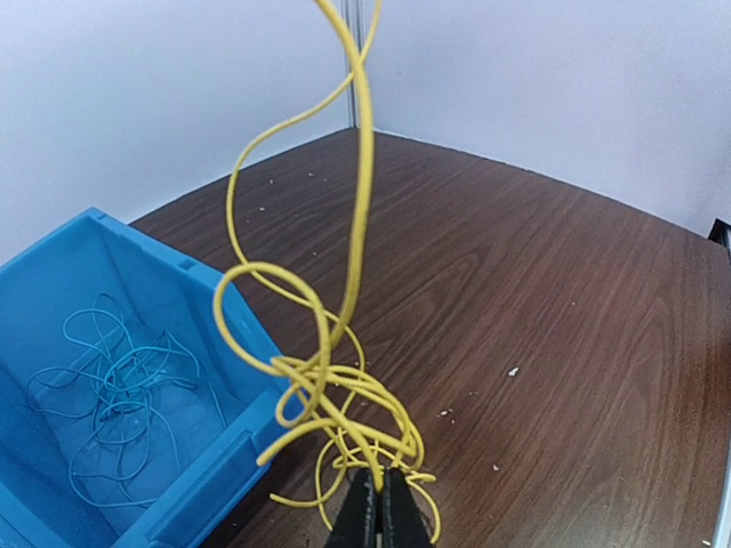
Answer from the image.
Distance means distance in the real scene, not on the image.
The Euclidean distance from pixel column 424, row 305 to pixel column 556, row 480 measures 6.8 in.
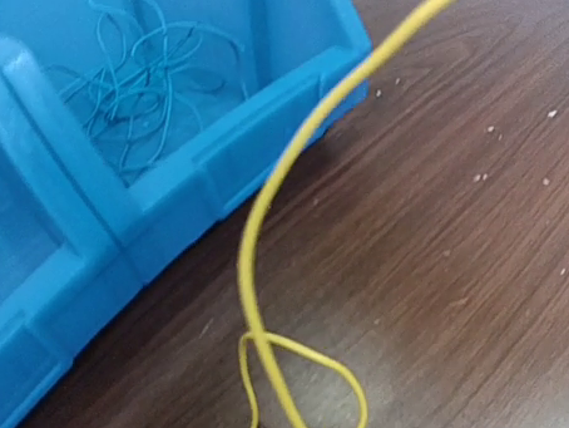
The Euclidean distance from pixel column 311, row 392 to pixel column 471, row 305 measures 3.0 in.
